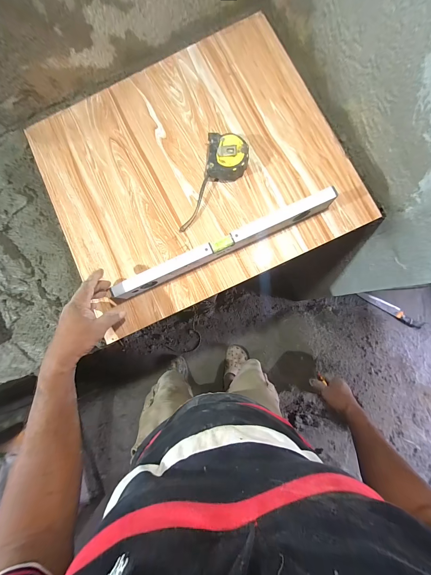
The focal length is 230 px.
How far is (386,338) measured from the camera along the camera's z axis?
50.85 inches

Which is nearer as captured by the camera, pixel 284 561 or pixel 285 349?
pixel 284 561

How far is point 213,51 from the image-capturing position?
0.523 metres

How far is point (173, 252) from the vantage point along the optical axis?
18.75 inches

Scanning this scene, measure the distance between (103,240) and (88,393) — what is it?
1.248m

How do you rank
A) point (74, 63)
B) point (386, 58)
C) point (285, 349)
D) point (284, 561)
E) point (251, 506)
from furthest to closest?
point (285, 349)
point (74, 63)
point (386, 58)
point (251, 506)
point (284, 561)

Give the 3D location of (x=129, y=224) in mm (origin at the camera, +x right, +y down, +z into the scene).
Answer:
(-182, -134, 492)

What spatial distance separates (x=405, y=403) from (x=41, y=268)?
5.680 feet

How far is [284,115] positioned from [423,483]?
0.695 metres

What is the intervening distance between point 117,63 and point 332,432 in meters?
1.726

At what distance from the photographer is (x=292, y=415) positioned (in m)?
1.231

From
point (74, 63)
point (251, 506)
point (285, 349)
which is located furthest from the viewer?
point (285, 349)

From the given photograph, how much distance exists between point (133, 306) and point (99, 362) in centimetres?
112.7

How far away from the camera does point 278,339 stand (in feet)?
4.265

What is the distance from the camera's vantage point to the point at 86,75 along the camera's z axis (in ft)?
1.695

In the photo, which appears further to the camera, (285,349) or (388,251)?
(285,349)

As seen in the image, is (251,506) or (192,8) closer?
(251,506)

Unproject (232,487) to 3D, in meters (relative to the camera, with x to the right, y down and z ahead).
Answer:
(0.017, 0.194, 0.225)

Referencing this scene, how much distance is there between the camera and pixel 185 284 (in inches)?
18.34

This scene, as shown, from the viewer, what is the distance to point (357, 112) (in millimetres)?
422

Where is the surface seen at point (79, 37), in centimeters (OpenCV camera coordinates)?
(-26.5, -48.6, 45.1)

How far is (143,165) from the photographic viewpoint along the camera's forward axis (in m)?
0.502

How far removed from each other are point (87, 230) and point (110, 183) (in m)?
0.114
